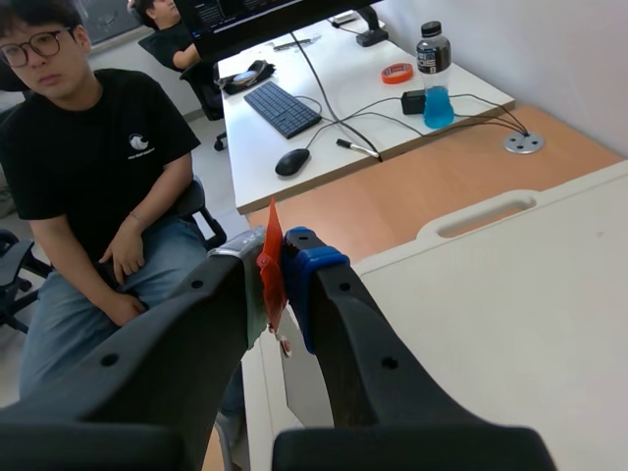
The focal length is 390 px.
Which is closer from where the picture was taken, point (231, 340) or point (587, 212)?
point (231, 340)

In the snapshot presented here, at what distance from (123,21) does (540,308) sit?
3373 millimetres

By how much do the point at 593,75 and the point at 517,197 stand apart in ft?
1.552

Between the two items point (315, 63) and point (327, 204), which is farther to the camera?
point (315, 63)

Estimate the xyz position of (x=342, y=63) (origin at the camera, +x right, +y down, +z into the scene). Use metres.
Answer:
(0.080, -0.583, 1.310)

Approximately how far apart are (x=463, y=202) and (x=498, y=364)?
470mm

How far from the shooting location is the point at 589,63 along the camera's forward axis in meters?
0.688

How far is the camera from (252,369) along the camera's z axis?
0.338 meters

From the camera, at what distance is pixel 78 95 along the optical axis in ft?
3.044

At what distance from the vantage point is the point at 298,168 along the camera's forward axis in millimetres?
927

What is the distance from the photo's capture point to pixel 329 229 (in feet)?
2.508

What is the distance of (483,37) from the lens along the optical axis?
0.955 metres

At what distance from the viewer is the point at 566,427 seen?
0.253 m

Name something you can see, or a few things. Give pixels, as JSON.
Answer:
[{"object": "orange handle", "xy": [272, 257]}]

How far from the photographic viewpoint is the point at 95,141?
97.8 centimetres

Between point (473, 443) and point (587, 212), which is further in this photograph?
point (587, 212)

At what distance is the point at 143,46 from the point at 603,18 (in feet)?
7.833

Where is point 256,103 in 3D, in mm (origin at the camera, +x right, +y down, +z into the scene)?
(-206, -424, 1251)
